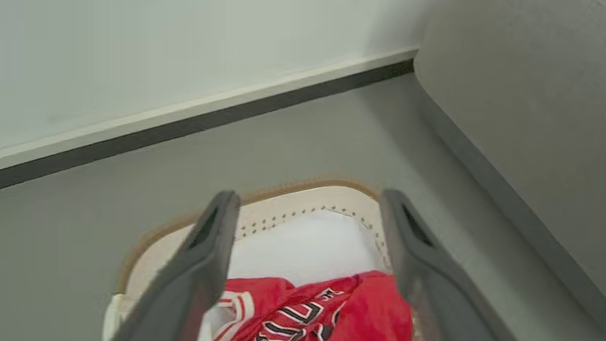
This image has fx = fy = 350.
Q1. Does the point at [347, 208] fall at a range of less than 30 inches from the camera? Answer yes or no.
A1. Yes.

Q2. Measure how far the point at [511, 65] and the point at [338, 167] are from each other. Use inches. Tell me briefly.
A2. Looks like 11.6 inches.

Q3. The point at [338, 167] — depth, in inches? Tell me briefly.
A3. I'd estimate 24.2 inches.

Q4. Q: distance between the point at [496, 64] and the point at [533, 22], in inches? Tell me briefly.
A4. roughly 2.5 inches

Q5. Distance between the point at [535, 263] and the point at [141, 47] please
Use inches. Tell me briefly.
A5. 25.9 inches or so.

Q6. Verify: the point at [533, 22] has smaller depth from the camera than the point at [535, 263]. Answer yes or no.
A6. Yes.

Q7. Check whether the distance from the camera to the point at [511, 65] exceeds 12 inches. Answer yes or no.
A7. Yes.

